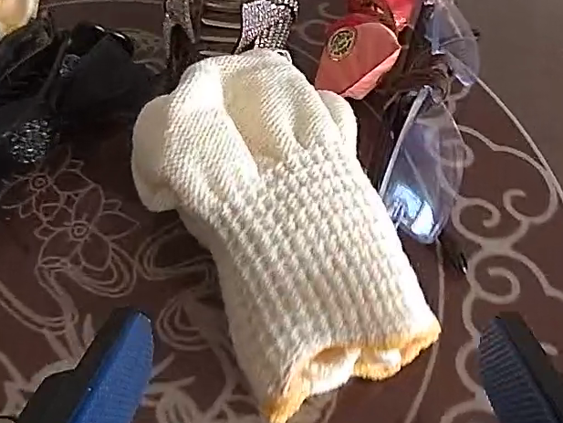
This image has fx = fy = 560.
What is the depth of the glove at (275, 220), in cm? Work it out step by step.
Real size ≈ 8.9 cm
Edges: (203, 61), (348, 379)
Apparent size = √((348 − 203)² + (379 − 61)²) = 349 px
Distance from the camera = focal length × real size / apparent size = 560 × 8.9 / 349 = 14.3 cm
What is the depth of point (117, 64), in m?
0.176
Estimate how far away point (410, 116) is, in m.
0.177
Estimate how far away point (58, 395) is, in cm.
8.3
